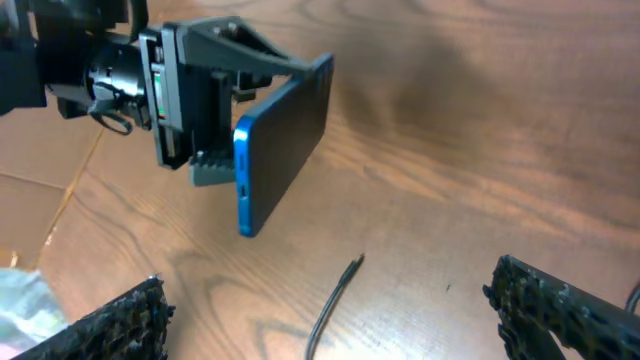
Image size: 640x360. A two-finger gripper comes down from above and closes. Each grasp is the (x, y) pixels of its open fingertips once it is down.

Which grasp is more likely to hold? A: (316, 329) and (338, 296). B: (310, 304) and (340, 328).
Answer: B

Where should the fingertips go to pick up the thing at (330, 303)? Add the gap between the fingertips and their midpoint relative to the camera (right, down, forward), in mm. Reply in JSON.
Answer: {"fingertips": [[316, 308], [334, 325]], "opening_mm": 27, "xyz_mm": [9, 149, 348]}

